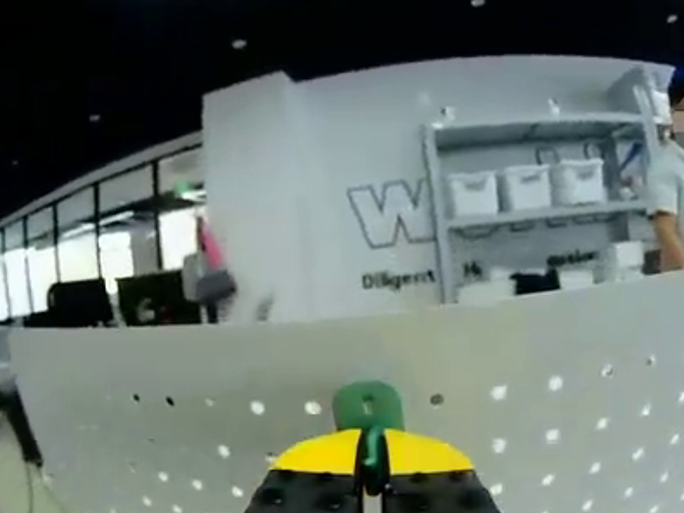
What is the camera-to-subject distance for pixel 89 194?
3843 millimetres

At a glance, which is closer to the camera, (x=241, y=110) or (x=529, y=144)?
(x=529, y=144)

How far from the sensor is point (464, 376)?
0.134 metres

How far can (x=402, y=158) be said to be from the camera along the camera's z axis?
8.621 ft

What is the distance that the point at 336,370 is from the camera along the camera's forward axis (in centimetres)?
14.4

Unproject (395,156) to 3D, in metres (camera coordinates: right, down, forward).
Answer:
(0.391, -0.740, 2.638)

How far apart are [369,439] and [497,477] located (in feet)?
0.249

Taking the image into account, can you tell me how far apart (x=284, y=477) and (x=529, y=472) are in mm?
120

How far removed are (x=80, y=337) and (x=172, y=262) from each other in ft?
12.215

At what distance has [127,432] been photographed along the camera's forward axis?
17.1 centimetres

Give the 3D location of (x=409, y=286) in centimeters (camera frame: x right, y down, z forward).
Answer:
(49.0, 22.1, 263.6)

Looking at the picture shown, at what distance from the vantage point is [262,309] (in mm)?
2609

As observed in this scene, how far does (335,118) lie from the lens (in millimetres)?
2742

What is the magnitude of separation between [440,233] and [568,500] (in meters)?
1.930

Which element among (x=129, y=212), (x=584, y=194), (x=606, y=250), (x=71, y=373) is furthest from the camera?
(x=129, y=212)

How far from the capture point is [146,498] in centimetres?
17.3

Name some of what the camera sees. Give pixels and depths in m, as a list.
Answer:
- plate (643, 404): 0.117 m
- green hook (367, 406): 0.124 m

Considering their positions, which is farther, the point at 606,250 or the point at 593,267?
the point at 593,267
